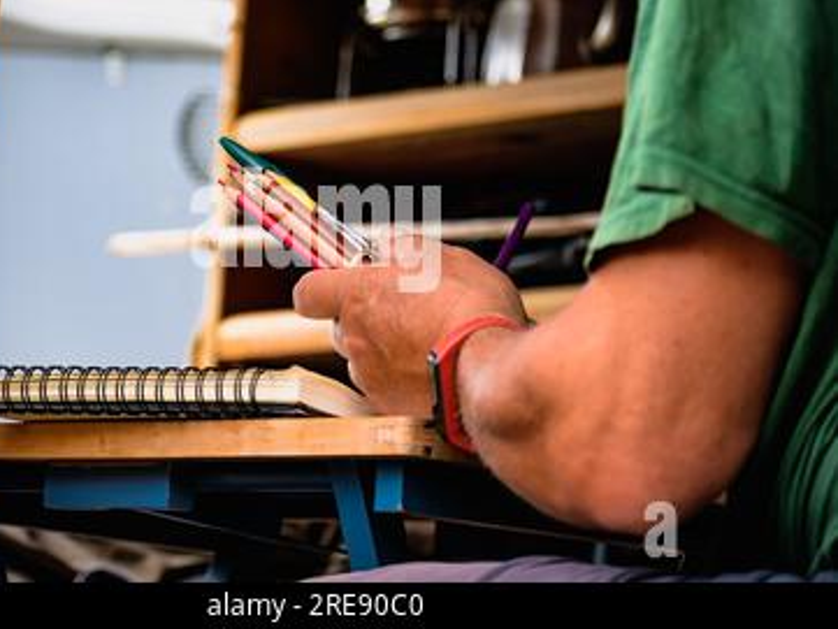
The estimate for the length of the red bracelet is 0.06 metres.
At its longest, the bundle of colored pencils at (x=312, y=217) measures roughly 0.17 metres.
